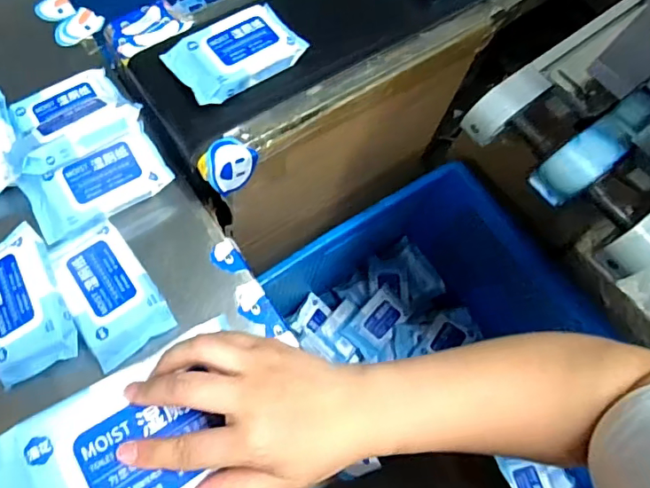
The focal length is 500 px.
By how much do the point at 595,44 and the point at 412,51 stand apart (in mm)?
236

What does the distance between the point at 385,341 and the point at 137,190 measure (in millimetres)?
825

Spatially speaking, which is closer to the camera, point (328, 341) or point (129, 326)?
point (129, 326)

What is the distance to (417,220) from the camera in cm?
131.0

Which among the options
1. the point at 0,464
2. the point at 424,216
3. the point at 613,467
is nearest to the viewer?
the point at 0,464

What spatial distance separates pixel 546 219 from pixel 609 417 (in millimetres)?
810

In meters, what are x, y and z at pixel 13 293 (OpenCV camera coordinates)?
(-0.385, 0.060, 0.589)

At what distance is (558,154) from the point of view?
636mm

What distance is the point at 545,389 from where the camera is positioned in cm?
35.5

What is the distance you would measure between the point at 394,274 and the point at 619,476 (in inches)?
41.76

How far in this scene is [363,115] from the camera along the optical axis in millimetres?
837

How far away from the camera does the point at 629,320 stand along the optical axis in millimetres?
1158

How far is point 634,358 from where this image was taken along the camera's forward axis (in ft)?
1.184

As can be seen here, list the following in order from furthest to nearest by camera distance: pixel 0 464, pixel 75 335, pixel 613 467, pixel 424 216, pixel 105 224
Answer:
pixel 424 216 > pixel 105 224 > pixel 75 335 > pixel 613 467 > pixel 0 464

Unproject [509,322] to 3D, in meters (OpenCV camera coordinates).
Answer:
(0.416, 0.173, 1.252)

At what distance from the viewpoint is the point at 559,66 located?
65.7cm

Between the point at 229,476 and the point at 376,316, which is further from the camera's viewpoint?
the point at 376,316

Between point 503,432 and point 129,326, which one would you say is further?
point 129,326

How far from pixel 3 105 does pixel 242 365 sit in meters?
0.627

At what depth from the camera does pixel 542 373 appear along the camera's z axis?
36.0cm

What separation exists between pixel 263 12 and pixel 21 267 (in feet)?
1.584

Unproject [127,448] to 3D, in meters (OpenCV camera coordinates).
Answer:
(-0.120, 0.122, 0.304)

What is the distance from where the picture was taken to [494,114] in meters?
0.639
